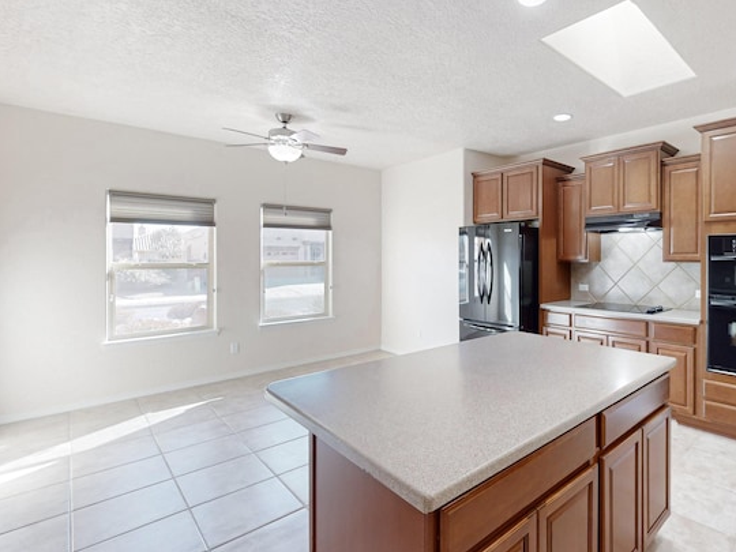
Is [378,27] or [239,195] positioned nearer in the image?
[378,27]

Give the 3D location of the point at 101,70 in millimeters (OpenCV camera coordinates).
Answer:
(-1869, -1451, 2931)

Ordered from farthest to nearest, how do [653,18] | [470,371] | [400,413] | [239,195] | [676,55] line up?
[239,195] → [676,55] → [653,18] → [470,371] → [400,413]

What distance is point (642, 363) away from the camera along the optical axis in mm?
1737

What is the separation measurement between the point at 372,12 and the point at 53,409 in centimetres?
425

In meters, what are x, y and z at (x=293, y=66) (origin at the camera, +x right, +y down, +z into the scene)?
(-0.50, -1.45, 2.79)

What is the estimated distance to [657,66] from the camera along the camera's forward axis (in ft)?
9.48

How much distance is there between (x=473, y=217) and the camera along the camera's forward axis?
4817 mm

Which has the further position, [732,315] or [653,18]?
[732,315]

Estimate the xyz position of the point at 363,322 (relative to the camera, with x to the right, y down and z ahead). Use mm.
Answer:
(-55, 683, 5864)

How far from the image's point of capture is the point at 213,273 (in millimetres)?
4627

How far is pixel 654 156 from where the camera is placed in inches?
135

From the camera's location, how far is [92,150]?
3.94 m

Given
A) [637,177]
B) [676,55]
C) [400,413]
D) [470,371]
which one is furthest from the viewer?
[637,177]

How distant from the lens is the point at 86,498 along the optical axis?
244 centimetres

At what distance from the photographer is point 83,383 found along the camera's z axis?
394 centimetres

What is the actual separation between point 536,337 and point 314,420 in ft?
5.44

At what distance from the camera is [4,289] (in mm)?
3603

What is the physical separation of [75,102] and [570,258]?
488 centimetres

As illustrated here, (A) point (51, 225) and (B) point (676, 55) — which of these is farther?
(A) point (51, 225)

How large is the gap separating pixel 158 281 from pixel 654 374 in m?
4.37

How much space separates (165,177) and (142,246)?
75 centimetres

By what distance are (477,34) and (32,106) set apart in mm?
3806
